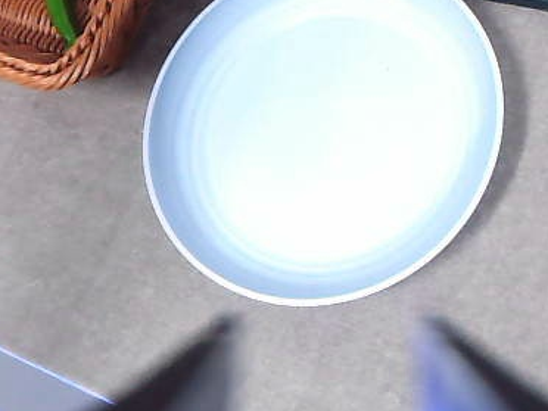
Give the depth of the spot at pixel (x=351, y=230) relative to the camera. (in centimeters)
The depth is 35.4 centimeters.
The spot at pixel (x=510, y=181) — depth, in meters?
0.331 meters, roughly.
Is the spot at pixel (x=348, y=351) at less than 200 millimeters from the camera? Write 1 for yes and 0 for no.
0
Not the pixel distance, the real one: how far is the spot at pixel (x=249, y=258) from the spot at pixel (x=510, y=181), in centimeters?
About 14.6 centimeters apart.
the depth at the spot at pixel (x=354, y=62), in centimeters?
The depth is 37.6 centimeters.
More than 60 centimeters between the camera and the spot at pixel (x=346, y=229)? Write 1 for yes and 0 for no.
0
